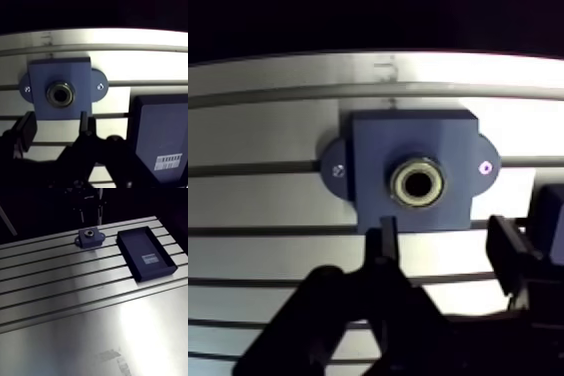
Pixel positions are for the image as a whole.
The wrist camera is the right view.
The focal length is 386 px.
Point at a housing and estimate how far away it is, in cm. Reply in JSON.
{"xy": [374, 145], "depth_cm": 22.4}
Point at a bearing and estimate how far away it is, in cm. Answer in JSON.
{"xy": [416, 183], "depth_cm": 23.2}
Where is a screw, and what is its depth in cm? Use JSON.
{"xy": [338, 170], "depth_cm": 24.5}
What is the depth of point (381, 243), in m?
0.152
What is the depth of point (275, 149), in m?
0.247
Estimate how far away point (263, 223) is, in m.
0.270
